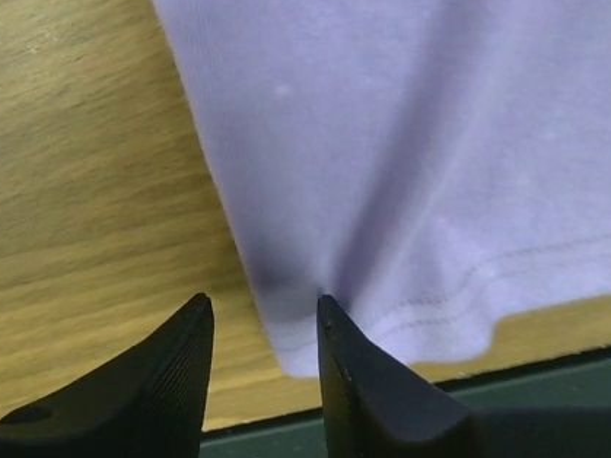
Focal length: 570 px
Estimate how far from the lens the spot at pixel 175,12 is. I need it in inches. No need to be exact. 4 inches
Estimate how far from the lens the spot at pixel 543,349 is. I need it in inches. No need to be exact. 7 inches
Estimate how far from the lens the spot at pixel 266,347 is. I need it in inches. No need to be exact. 7 inches
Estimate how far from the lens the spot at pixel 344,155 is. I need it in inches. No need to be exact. 5 inches
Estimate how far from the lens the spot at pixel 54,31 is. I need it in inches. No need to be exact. 4 inches
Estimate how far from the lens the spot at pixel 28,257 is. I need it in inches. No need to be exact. 6 inches
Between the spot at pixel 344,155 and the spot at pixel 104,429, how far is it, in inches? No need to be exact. 3 inches
